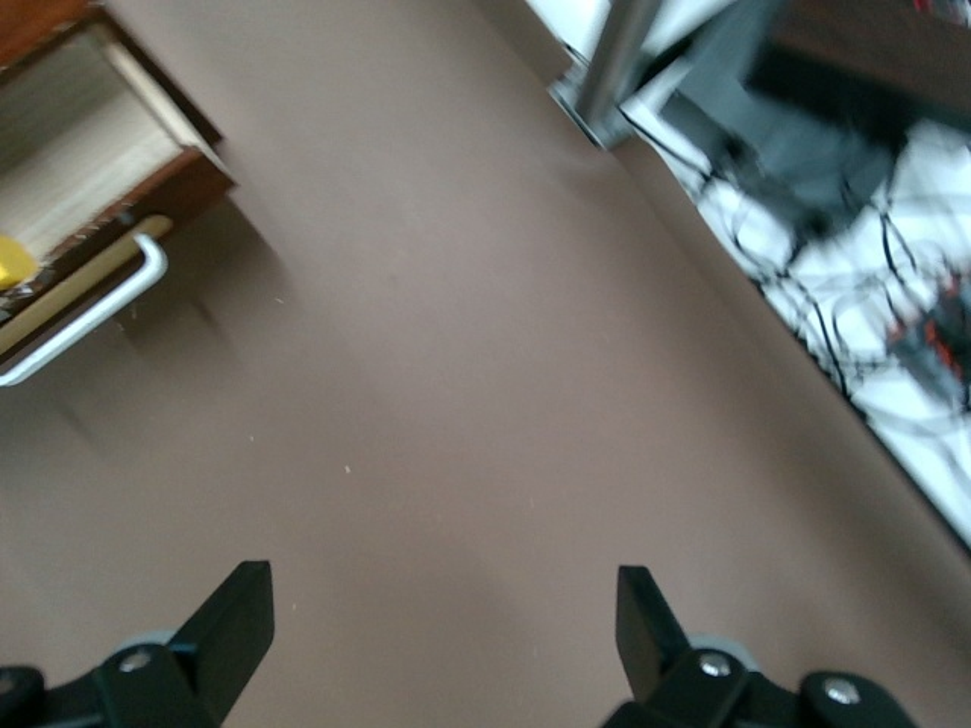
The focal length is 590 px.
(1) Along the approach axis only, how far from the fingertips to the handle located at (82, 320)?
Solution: 27.1 cm along the approach axis.
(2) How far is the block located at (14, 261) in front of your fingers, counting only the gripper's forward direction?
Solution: It's 27.3 cm.
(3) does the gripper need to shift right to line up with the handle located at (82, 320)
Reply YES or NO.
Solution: NO
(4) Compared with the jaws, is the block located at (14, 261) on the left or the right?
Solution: Left, judging by the image.
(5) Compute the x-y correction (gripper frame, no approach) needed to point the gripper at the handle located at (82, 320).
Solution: It's 28.3 cm to the left and 6.2 cm up.
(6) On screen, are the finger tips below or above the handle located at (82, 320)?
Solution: The finger tips appear below the handle located at (82, 320) in the picture.
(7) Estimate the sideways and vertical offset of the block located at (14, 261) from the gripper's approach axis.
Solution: Aligning the claw with the block located at (14, 261) in the gripper frame takes 33.0 cm to the left and 10.5 cm up.
